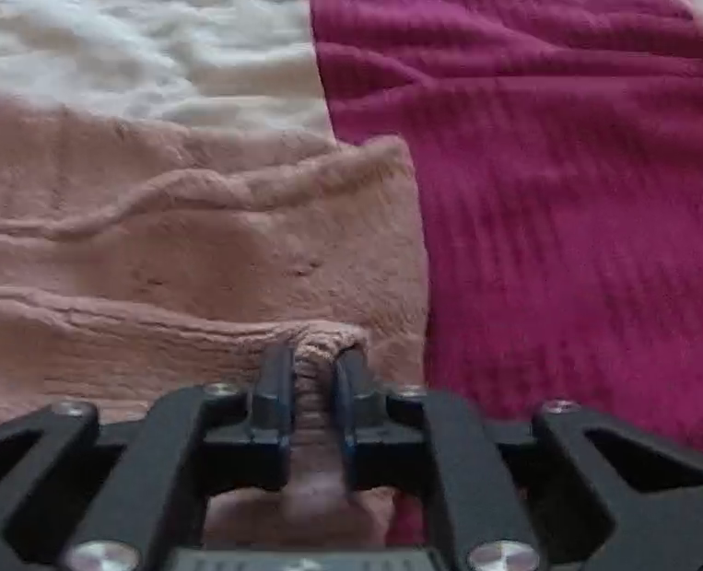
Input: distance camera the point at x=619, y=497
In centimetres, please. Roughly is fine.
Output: About 7 centimetres
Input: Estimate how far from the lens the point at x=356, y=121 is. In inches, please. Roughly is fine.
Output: About 10 inches
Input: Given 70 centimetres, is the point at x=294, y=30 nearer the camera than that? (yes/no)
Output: Yes
